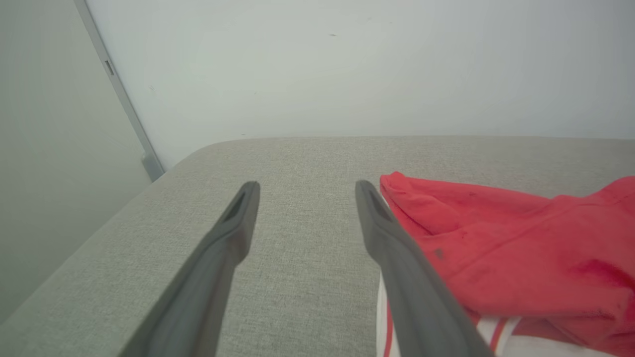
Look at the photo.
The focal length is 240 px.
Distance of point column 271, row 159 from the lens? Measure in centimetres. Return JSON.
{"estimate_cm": 40.0}
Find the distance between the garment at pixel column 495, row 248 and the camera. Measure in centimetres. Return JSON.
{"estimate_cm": 16.4}
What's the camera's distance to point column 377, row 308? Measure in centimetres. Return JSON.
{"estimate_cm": 18.1}
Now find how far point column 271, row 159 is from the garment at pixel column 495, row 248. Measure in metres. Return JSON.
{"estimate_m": 0.316}
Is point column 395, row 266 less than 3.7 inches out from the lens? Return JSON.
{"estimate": true}
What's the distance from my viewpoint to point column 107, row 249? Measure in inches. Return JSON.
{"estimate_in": 10.9}
